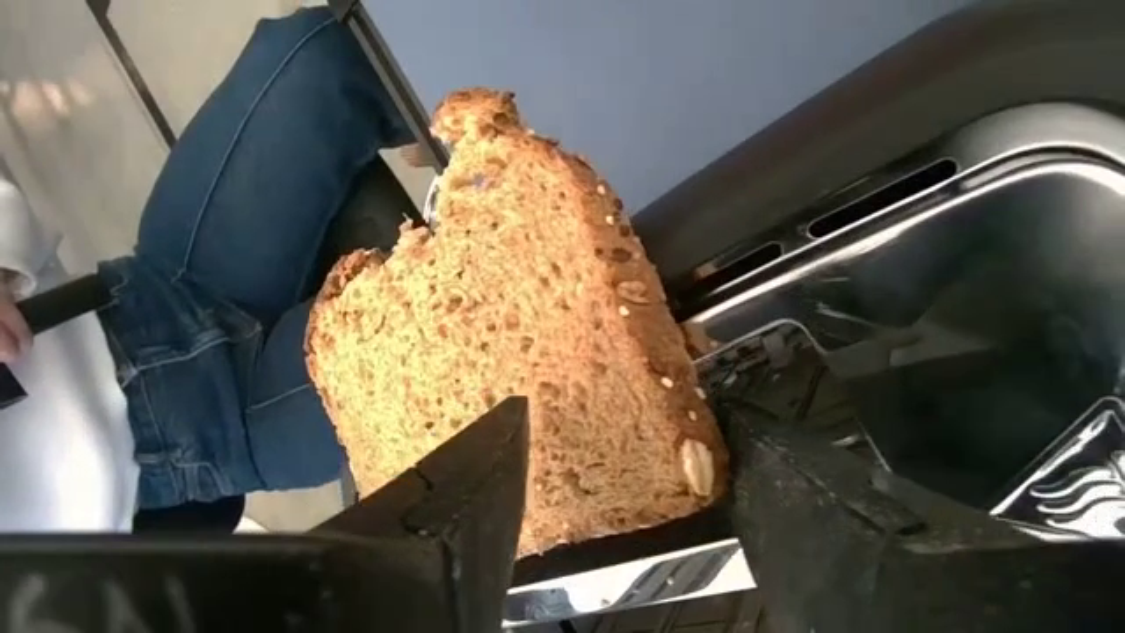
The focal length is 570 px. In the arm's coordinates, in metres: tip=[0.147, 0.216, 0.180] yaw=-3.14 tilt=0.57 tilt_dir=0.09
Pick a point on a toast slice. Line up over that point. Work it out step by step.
Toast slice: at (598, 502)
Where the gripper would land: (618, 416)
Gap right in the image ≈ -0.002 m
Gap up in the image ≈ -0.020 m
Image right, in the arm's axes = (cos(yaw), sin(yaw)) = (cos(-3.14), sin(-3.14)) = (-1.000, -0.002)
Image up, in the arm's axes = (-sin(yaw), cos(yaw)) = (0.002, -1.000)
Move = gap right · image right + gap up · image up = -0.002 · (-1.000, -0.002) + (-0.020) · (0.002, -1.000) = (0.002, 0.020) m
New position = tip + move = (0.147, 0.216) + (0.002, 0.020) = (0.149, 0.236) m
Length of the move = √(0.002² + 0.020²) = 0.02010 m
Already lined up (within 0.02 m)? 0.02010 ≥ 0.02, so no
